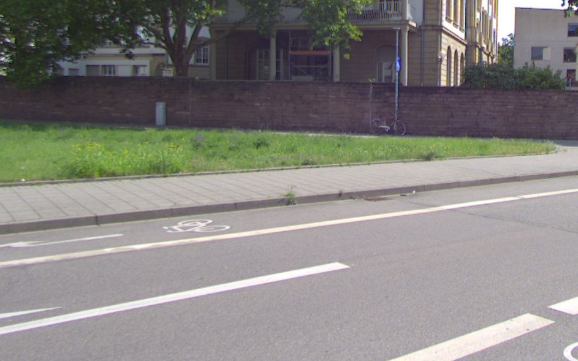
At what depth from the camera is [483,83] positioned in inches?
1027

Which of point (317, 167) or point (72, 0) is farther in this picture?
point (72, 0)

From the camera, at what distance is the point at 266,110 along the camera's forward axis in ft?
95.6

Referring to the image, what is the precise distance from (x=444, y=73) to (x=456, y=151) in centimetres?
2422

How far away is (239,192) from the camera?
1055cm

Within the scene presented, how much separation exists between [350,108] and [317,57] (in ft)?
57.5

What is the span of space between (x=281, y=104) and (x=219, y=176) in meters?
16.8

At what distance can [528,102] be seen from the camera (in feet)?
85.6

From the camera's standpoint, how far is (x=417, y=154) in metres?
15.9

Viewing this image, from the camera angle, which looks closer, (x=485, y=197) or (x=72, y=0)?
(x=485, y=197)

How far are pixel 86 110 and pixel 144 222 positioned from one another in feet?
88.6

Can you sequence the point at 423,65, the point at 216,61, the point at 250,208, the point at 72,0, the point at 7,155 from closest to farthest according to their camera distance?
the point at 250,208
the point at 7,155
the point at 72,0
the point at 423,65
the point at 216,61

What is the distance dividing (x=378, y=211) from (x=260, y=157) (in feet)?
17.5

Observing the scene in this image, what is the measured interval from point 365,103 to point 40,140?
13777 mm

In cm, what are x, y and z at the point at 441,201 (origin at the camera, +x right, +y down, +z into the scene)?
(260, 36, 1021)

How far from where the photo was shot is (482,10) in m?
53.4

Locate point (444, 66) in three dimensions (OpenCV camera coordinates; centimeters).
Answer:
(1040, -729, 3928)

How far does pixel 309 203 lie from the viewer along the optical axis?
33.5 ft

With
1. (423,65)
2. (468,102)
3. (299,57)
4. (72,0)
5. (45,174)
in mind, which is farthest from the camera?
(299,57)

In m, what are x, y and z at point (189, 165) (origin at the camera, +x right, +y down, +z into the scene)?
(-1.94, -0.32, 12.78)

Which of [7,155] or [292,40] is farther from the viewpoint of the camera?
[292,40]

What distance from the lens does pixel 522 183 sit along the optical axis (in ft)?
41.1

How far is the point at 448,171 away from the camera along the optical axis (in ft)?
44.0
